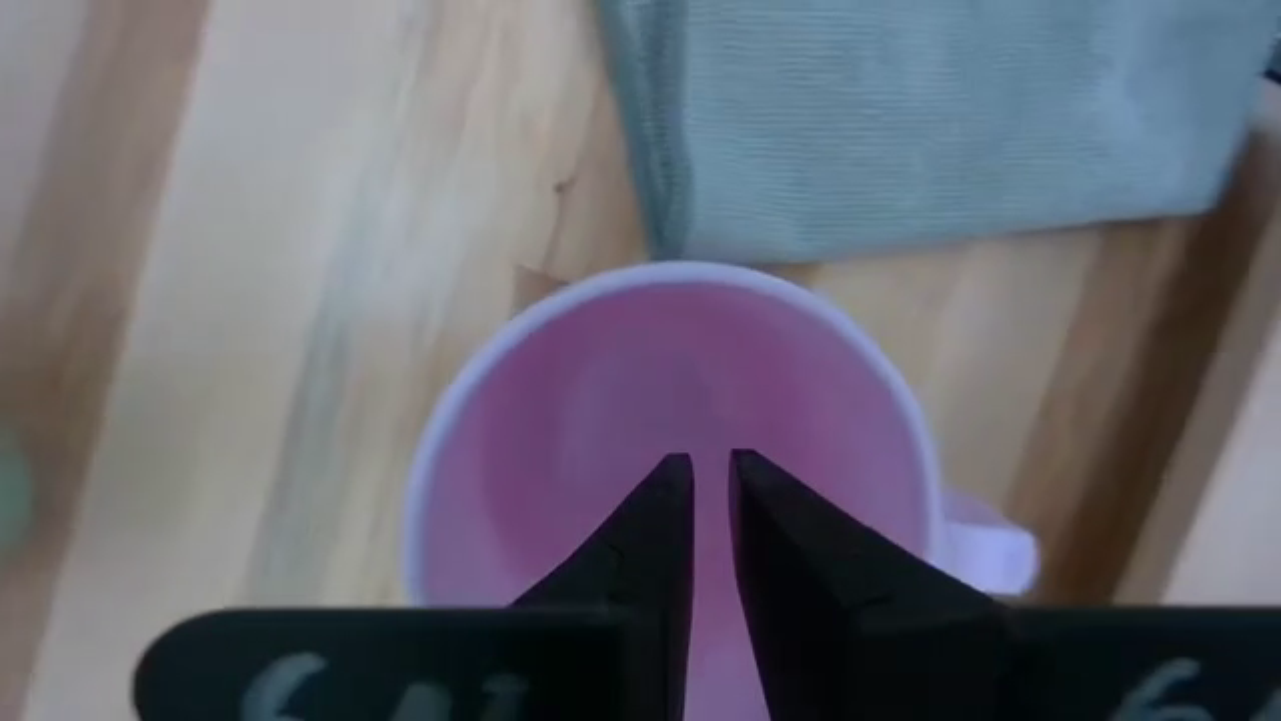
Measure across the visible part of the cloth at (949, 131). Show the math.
True span: about 18.1 cm
Endpoints: (627, 131), (1243, 131)
Span in pixels = 1243 - 627 = 616 px
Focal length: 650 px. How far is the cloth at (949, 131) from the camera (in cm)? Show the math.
Distance from the camera = focal length * true span / span in pixels = 650 * 18.1 / 616 = 19.1 cm
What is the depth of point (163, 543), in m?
0.17
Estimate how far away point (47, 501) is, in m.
0.17
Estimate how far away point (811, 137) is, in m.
0.18
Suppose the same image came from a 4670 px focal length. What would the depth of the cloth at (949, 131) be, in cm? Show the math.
Distance from the camera = focal length * true span / span in pixels = 4670 * 18.1 / 616 = 137.2 cm
